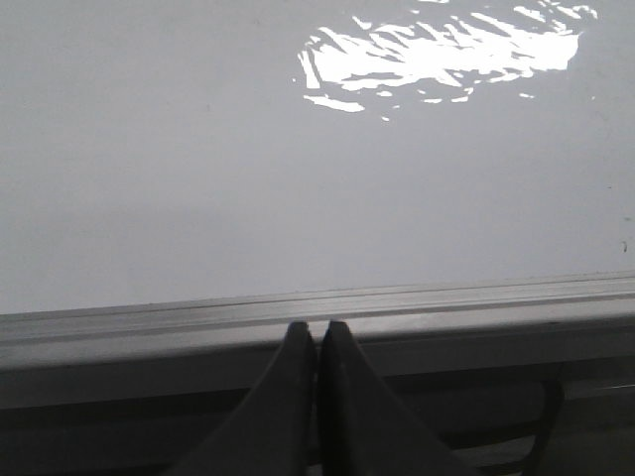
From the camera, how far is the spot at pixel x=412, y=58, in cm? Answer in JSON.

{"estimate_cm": 20.8}

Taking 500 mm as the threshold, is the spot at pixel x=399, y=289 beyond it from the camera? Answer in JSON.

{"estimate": false}

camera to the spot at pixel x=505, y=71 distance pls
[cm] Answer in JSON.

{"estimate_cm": 21.0}

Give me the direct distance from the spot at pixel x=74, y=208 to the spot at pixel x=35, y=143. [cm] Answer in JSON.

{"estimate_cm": 3.0}

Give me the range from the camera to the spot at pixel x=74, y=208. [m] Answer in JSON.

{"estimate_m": 0.187}

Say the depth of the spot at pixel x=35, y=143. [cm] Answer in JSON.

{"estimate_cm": 19.0}

